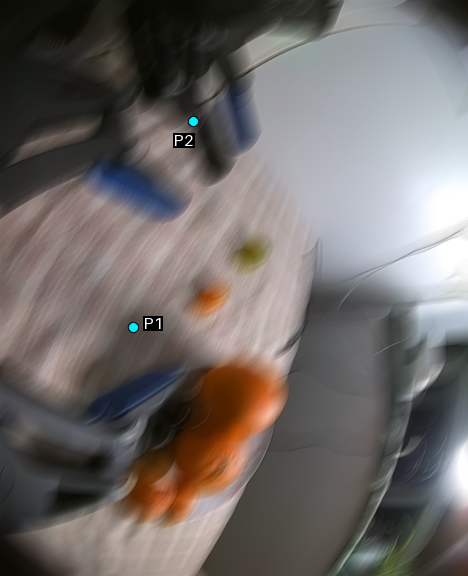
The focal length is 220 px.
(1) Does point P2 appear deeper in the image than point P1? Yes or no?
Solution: No.
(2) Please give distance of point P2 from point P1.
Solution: 6.2 inches.
